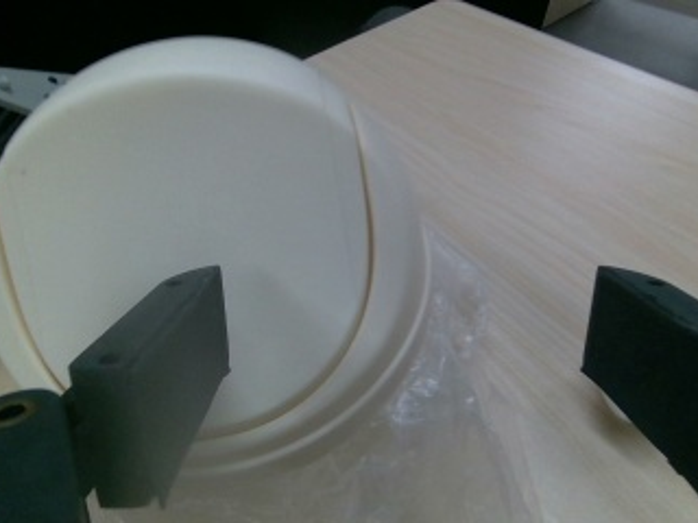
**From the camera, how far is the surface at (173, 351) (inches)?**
Roughly 3.0 in

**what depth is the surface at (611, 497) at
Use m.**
Roughly 0.220 m

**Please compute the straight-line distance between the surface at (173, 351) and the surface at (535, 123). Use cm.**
Roughly 40.3 cm

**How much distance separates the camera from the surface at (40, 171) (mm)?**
Roughly 124 mm

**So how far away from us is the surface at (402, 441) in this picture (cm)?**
Roughly 24.7 cm

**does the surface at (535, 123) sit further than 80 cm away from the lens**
No

